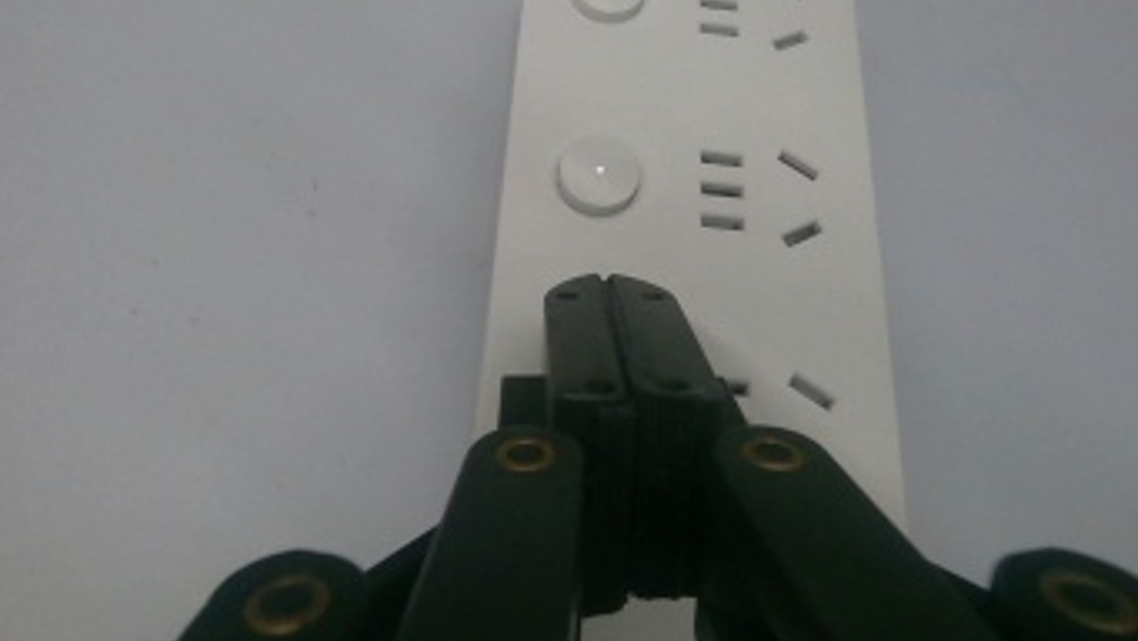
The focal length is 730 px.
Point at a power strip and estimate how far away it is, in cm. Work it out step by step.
Location: (689, 175)
Endpoints: (504, 173), (872, 215)
Size in pixels = √((872 - 504)² + (215 - 173)²) = 370 px
True size ≈ 6.5 cm
Depth = focal length × true size / size in pixels = 730 × 6.5 / 370 = 12.8 cm
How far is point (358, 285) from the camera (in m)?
0.150
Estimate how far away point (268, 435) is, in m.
0.138
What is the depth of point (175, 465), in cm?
13.5
